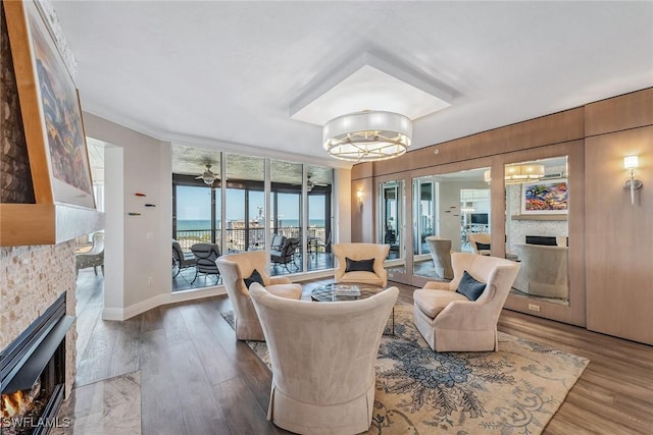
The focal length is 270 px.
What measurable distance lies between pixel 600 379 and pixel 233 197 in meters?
5.46

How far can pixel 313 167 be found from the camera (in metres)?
6.48

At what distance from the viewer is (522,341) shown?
3076 millimetres

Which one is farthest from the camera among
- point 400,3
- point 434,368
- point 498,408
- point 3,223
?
point 434,368

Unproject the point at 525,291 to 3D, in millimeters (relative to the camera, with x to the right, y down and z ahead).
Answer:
(2892, 1080, 3939)

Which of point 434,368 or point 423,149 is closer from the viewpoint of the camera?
point 434,368

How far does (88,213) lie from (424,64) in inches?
109

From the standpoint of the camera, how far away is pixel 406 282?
568 centimetres

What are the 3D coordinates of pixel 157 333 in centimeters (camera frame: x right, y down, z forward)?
(-205, 141, 330)

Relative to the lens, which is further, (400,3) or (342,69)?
(342,69)

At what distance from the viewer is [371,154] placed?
11.7ft

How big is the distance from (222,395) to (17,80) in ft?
7.58

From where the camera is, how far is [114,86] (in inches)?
108

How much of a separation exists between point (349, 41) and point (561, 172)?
348 centimetres

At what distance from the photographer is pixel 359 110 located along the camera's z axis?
121 inches

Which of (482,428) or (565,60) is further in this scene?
(565,60)

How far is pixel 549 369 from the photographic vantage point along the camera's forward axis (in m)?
2.50

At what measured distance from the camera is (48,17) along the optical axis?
5.37 feet

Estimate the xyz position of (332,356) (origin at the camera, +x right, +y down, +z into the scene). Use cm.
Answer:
(3, 83, 163)

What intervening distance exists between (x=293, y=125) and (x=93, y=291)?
4888 mm

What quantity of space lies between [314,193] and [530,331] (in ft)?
15.4

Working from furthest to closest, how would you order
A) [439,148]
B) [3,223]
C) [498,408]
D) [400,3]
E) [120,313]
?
[439,148], [120,313], [498,408], [400,3], [3,223]

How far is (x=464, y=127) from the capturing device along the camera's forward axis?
164 inches
